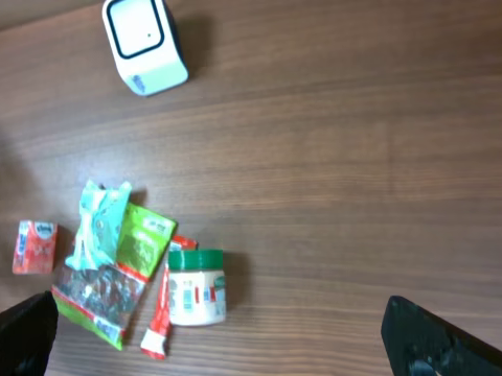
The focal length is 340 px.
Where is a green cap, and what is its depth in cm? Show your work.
Pixel: (203, 259)
Edges: (168, 261), (222, 259)
Span in pixels = sqrt((222 - 168)**2 + (261 - 259)**2) = 54 px
Real span ~ 6.1 cm
Distance from the camera = focal length * real span / span in pixels = 340 * 6.1 / 54 = 38.4 cm
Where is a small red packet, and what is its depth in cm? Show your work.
Pixel: (38, 233)
Edges: (32, 272), (38, 222)
Span in pixels = sqrt((38 - 32)**2 + (272 - 222)**2) = 50 px
Real span ~ 7.1 cm
Distance from the camera = focal length * real span / span in pixels = 340 * 7.1 / 50 = 48.3 cm
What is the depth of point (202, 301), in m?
0.37
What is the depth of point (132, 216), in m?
0.48
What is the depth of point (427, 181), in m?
0.38
